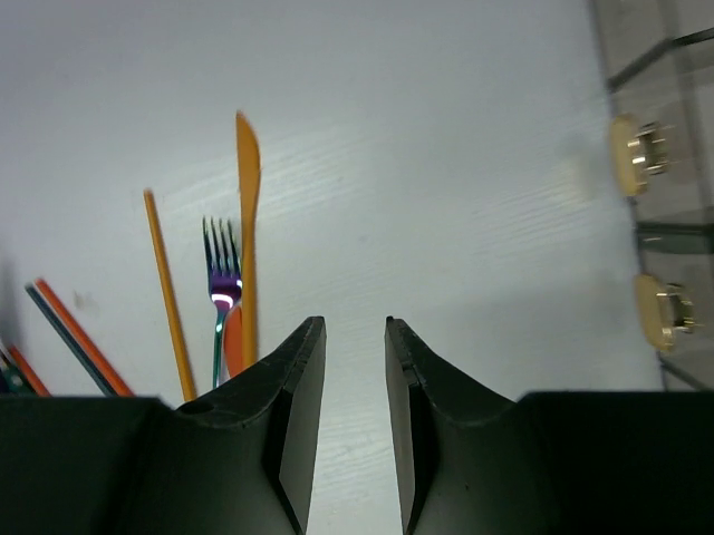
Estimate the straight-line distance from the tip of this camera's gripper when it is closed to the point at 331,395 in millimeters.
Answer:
140

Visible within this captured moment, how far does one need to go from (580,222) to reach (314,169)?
0.154m

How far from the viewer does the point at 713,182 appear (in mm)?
187

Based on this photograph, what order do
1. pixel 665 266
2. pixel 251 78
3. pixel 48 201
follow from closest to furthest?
pixel 665 266 < pixel 251 78 < pixel 48 201

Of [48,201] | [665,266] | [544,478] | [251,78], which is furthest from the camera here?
[48,201]

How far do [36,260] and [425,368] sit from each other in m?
0.304

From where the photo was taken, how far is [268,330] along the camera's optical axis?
0.276 meters

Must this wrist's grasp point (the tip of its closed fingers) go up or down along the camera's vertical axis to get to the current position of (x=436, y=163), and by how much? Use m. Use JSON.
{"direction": "up", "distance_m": 0.079}

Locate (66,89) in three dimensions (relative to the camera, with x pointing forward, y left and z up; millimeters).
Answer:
(276, 183, 112)

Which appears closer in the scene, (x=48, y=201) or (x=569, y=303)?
(x=569, y=303)

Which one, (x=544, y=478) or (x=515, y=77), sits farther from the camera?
(x=515, y=77)

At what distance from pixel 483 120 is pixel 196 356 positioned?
22.7cm

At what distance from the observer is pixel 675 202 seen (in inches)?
8.36

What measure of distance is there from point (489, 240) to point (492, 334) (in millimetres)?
55

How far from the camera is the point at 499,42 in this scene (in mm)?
237

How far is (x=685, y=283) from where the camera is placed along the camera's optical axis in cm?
21.3

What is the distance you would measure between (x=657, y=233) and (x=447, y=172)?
11.5 cm

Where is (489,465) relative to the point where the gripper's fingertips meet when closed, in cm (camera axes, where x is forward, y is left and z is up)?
(-10.7, -1.3, 0.1)

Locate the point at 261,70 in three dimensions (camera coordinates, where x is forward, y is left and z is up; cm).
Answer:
(25.7, 5.4, 11.5)

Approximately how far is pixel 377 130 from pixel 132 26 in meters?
0.165

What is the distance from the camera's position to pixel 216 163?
0.268 meters

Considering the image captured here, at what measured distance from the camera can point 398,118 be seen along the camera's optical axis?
24.9 centimetres

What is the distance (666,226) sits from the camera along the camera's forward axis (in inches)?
8.81

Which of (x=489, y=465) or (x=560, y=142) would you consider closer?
(x=489, y=465)

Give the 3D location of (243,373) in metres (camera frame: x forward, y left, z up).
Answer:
(0.095, 0.024, -0.023)

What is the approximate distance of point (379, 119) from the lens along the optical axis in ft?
0.824

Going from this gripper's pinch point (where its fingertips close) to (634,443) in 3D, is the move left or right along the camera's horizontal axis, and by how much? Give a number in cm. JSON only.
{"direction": "right", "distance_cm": 2.0}
